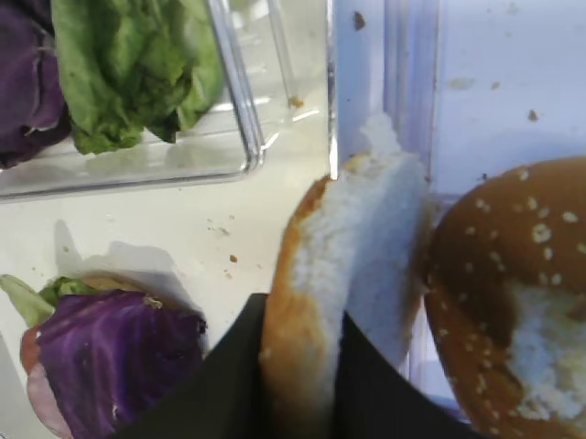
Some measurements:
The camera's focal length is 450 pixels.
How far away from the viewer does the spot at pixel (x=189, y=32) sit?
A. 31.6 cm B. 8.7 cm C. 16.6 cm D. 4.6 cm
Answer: C
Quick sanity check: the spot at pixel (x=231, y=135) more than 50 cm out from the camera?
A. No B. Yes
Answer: A
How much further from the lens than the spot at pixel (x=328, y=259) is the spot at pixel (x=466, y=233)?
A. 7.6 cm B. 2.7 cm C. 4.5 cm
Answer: B
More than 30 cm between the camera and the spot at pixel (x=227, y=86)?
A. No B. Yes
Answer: A
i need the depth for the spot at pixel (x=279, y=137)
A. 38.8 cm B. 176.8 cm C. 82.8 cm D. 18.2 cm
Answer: D
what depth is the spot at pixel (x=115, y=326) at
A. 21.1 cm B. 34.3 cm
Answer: A
